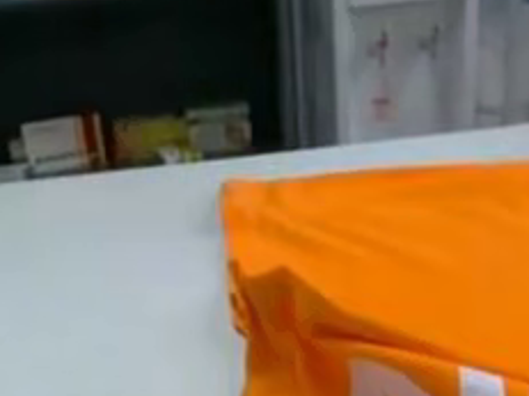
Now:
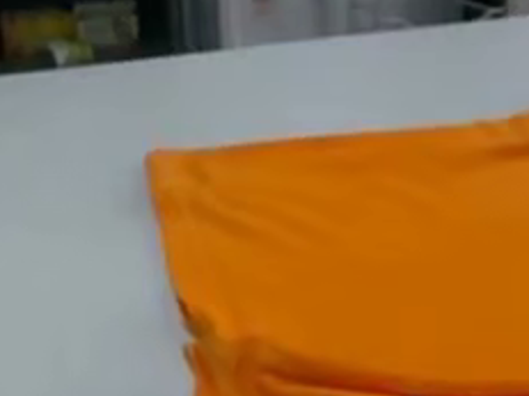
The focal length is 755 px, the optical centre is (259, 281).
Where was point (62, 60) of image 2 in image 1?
[172, 161]
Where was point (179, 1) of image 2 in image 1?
[295, 106]
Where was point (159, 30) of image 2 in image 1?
[272, 136]
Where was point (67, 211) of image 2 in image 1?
[155, 346]
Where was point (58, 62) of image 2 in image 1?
[166, 163]
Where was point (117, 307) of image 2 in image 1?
out of view
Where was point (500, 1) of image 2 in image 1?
out of view
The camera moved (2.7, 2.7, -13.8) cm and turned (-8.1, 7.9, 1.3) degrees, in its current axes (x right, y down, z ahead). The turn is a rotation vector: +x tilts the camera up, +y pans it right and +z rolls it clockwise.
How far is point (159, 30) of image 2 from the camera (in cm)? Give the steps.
Same point in image 1: (272, 136)
Lens distortion: small
With the camera's turn undone = (272, 136) rotated by (8.1, -7.9, -1.3) degrees = (161, 21)
Parallax in y = 21 - 30 = -9 px, too small to triangulate
Depth by eye ≈ 187.1 cm
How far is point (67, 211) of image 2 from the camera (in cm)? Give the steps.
Same point in image 1: (155, 346)
Lens distortion: small
With the camera's turn undone = (155, 346) rotated by (8.1, -7.9, -1.3) degrees = (47, 243)
Parallax in y = 243 - 211 = 32 px
Pixels from centre = 243 - 281 = -38 px
Depth = (focal length * move down - pixels from centre * move ahead) / parallax = (755 * 2.7 - (-38) * (-13.8)) / 32 = (2038.5 - 524.4) / 32 = 1514.1 / 32 = 47.3 cm
